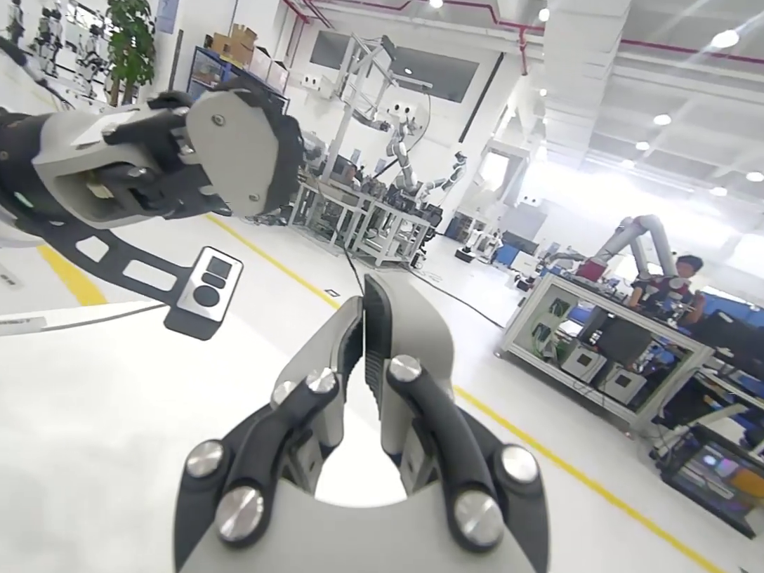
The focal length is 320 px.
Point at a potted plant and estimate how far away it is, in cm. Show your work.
Location: (133, 53)
Endpoints: (109, 46), (154, 45)
Span in pixels = √((154 − 109)² + (46 − 45)²) = 45 px
Physical span ≈ 49.6 cm
Distance from the camera = focal length × physical span ÷ span in pixels = 320 × 49.6 ÷ 45 = 352.7 cm
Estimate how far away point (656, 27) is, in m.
3.70
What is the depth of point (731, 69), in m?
3.63
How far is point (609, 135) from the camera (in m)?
5.63
